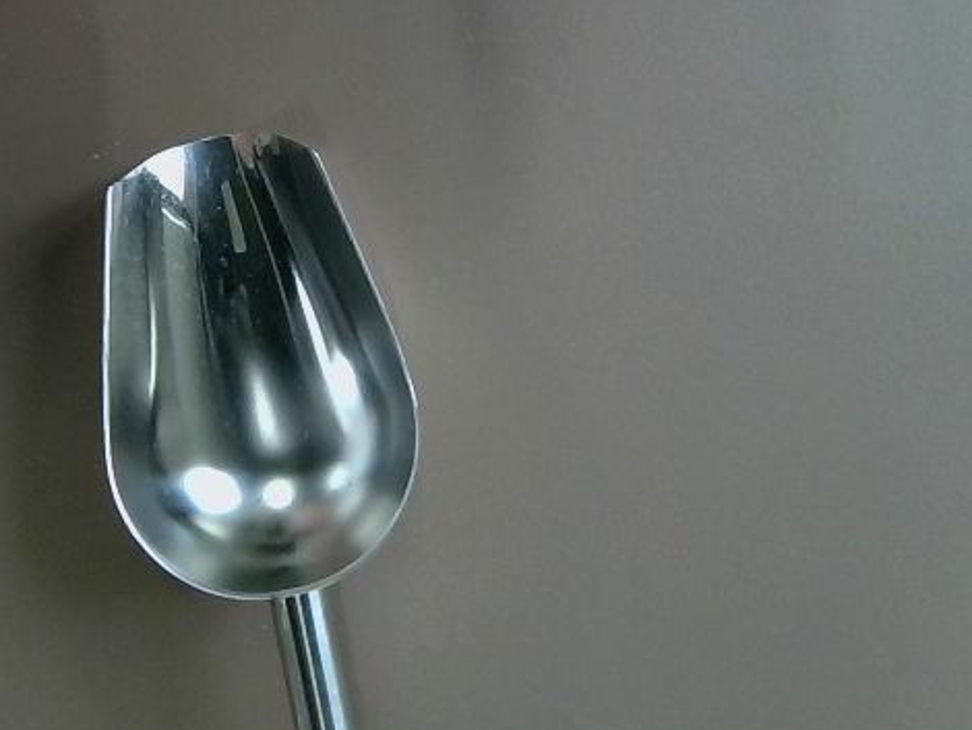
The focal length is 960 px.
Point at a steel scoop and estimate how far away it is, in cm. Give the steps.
Location: (259, 396)
Edges: (106, 445), (416, 445)
Span in pixels = 416 − 106 = 310 px
Real span ≈ 9.8 cm
Depth = focal length × real span ÷ span in pixels = 960 × 9.8 ÷ 310 = 30.3 cm
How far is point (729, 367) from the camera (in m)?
0.346
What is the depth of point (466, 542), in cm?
34.6
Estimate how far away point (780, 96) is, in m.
0.339
